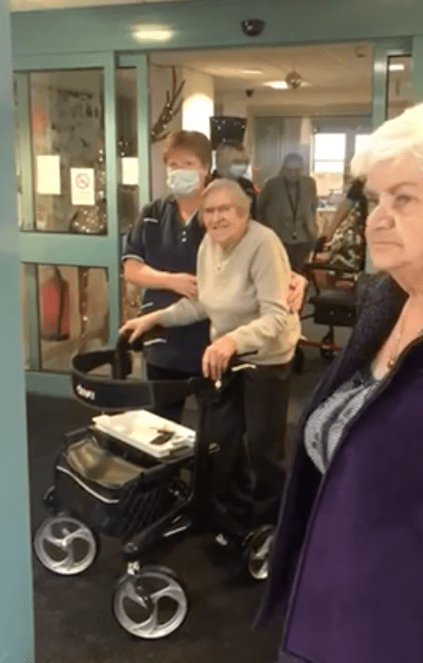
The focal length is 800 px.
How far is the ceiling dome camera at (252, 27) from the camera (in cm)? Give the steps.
Opposite edges: (240, 27), (264, 27)
True size ≈ 12.1 cm
Apparent size = 264 - 240 = 24 px
Depth = focal length · true size / apparent size = 800 · 12.1 / 24 = 403.3 cm
